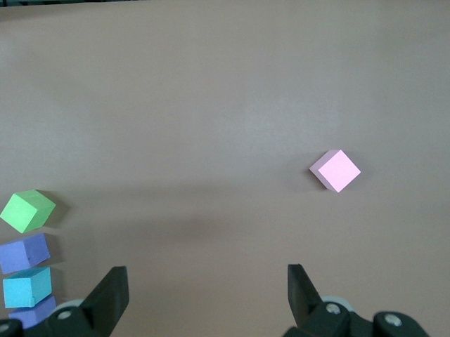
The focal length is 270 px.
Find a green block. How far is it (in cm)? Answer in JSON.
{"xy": [27, 210], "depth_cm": 54.8}
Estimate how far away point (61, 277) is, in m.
0.618
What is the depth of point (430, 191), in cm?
57.8
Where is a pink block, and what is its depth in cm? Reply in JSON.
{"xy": [336, 171], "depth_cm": 51.9}
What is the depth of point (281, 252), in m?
0.597
